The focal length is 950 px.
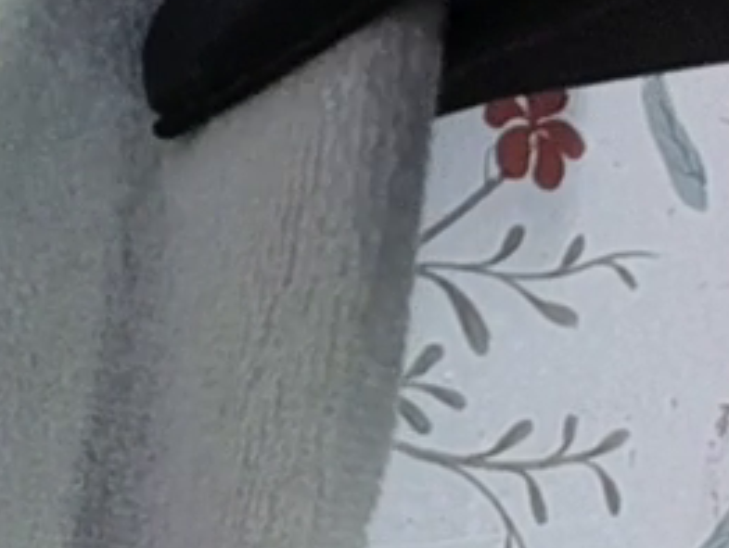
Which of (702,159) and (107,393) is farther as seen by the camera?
(702,159)

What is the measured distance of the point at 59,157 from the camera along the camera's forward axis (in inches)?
4.48

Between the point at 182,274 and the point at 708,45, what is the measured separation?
2.52 inches

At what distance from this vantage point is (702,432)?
0.145 m

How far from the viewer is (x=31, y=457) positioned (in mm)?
104

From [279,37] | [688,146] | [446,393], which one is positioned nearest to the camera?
[279,37]

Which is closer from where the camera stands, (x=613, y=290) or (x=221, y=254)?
(x=221, y=254)

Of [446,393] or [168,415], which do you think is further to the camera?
[446,393]

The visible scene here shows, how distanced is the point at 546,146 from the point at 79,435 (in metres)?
0.084

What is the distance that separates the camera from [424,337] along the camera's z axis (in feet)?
0.434

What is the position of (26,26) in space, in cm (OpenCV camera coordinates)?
(-4.4, -3.3, 11.6)

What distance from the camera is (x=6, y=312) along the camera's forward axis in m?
0.107

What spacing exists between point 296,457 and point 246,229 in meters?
0.026

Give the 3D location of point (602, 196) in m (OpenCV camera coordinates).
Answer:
(0.038, -0.012, 0.148)

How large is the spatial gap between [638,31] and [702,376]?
0.072 meters

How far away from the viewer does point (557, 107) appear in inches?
5.87

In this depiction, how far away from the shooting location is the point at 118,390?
10.7cm

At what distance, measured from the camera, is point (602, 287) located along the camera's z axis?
0.144 m

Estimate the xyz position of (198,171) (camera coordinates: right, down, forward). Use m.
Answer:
(-0.019, -0.012, 0.110)

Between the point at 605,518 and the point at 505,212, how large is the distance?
4.8 centimetres

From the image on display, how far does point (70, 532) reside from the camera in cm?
10.3

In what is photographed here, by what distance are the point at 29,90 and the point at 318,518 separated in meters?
0.065

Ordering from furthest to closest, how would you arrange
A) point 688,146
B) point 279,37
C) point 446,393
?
1. point 688,146
2. point 446,393
3. point 279,37
